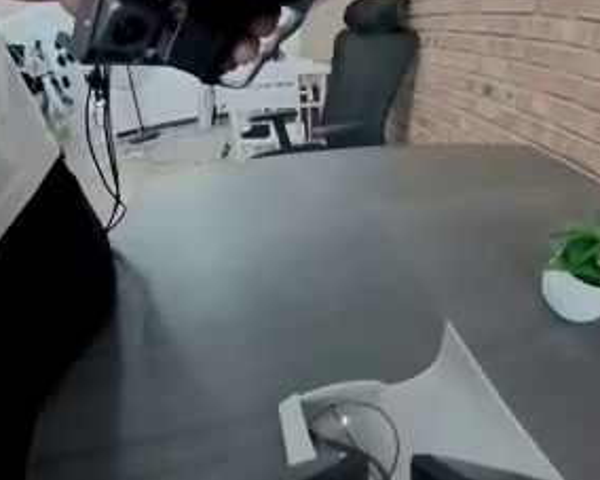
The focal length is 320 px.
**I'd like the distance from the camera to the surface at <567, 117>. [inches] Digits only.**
21

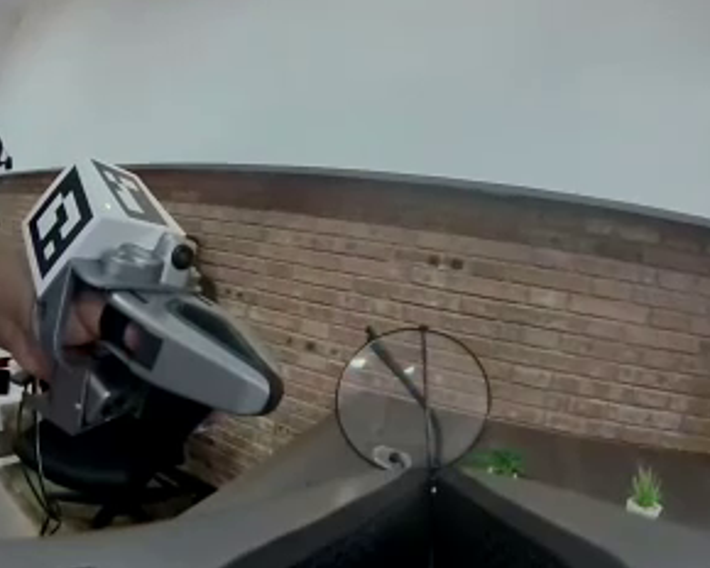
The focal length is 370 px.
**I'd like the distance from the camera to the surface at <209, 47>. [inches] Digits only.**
54

